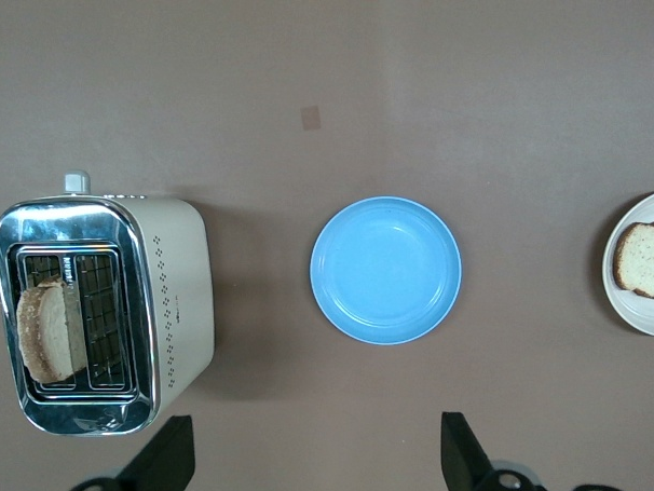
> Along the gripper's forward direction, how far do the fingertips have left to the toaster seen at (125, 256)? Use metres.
0.244
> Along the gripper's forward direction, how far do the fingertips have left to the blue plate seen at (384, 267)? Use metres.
0.406
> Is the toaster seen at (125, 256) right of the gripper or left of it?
left
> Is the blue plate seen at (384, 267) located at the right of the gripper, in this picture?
Yes
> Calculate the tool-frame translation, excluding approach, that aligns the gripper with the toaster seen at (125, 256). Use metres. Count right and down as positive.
-0.204, -0.048
